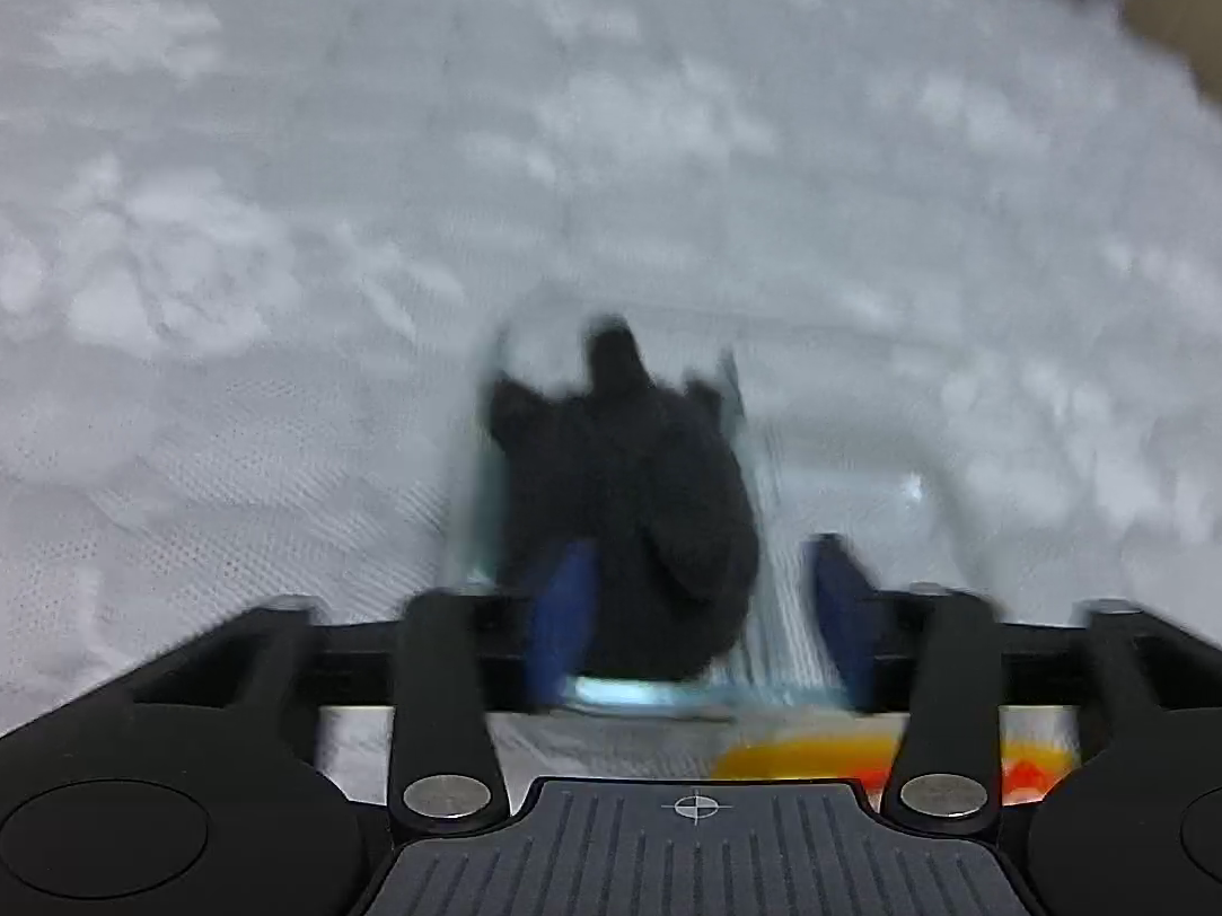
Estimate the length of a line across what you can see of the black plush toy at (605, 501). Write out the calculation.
True size ≈ 6.0 cm
Endpoints: (505, 509), (746, 492)
Size in pixels = √((746 − 505)² + (509 − 492)²) = 242 px
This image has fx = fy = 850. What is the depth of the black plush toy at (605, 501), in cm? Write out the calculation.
Distance = focal length × true size ÷ size in pixels = 850 × 6.0 ÷ 242 = 21.1 cm
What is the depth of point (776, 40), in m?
0.65
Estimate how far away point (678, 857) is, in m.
0.06
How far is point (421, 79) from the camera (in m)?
0.45
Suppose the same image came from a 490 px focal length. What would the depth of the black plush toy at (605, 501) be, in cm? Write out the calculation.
Distance = focal length × true size ÷ size in pixels = 490 × 6.0 ÷ 242 = 12.1 cm
